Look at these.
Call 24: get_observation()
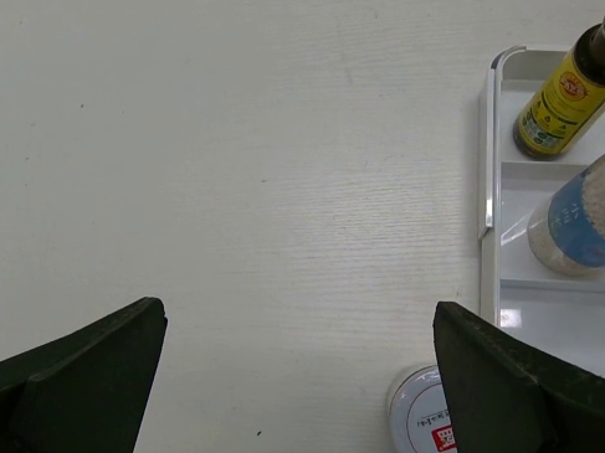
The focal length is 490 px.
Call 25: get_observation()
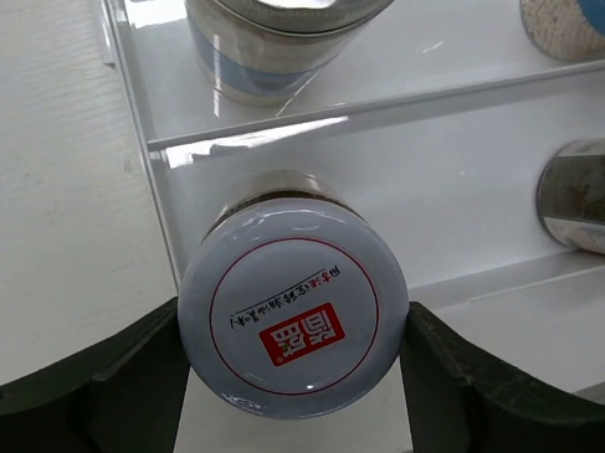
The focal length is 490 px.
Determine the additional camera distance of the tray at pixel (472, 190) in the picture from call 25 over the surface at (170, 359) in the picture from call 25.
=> ~14.8 cm.
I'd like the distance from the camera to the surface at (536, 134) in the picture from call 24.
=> ~34.0 cm.
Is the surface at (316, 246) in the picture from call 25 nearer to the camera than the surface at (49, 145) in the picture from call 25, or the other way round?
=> The surface at (316, 246) in the picture from call 25.
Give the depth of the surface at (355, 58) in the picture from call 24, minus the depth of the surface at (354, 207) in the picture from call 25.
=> 15.1 cm.
